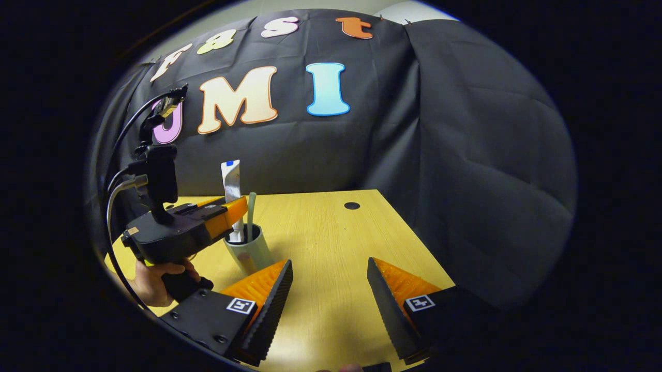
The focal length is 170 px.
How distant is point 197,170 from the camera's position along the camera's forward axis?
57.0 centimetres

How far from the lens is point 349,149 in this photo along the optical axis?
0.651 metres

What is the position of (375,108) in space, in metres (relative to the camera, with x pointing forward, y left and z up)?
(0.593, -0.182, 0.386)

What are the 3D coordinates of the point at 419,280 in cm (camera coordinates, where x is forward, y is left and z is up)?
(9.3, -6.4, -7.5)

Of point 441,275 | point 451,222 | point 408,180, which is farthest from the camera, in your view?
point 408,180

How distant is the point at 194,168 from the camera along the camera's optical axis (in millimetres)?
561

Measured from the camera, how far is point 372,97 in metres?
0.573

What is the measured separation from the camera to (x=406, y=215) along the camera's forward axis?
0.848 meters

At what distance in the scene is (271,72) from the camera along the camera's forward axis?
47.0 cm

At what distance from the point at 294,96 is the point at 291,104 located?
4.0cm

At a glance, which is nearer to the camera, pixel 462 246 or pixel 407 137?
pixel 462 246

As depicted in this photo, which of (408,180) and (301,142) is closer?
(301,142)

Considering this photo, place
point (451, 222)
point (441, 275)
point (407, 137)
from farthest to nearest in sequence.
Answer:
point (407, 137)
point (451, 222)
point (441, 275)

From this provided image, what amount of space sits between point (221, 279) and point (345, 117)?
70.0 centimetres

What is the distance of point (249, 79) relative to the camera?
460mm

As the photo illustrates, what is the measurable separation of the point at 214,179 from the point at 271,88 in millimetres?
502

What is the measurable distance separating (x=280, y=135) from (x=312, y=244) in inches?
18.35

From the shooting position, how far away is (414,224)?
2.793 ft

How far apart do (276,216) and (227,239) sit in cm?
26.7

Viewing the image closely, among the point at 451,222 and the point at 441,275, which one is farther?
the point at 451,222

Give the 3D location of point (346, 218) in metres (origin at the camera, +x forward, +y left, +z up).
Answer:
(0.492, -0.044, -0.096)

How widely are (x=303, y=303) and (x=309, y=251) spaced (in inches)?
5.83

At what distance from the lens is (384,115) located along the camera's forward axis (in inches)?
24.34
